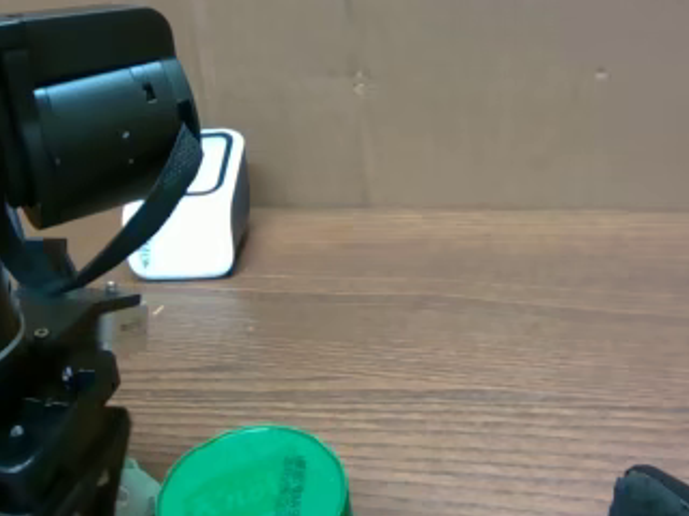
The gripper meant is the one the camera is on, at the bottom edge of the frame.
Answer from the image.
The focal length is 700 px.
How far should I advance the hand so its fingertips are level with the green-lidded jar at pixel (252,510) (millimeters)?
100 millimeters.
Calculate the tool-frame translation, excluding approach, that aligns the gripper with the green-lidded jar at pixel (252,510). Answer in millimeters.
Left by 9 millimeters, down by 104 millimeters.
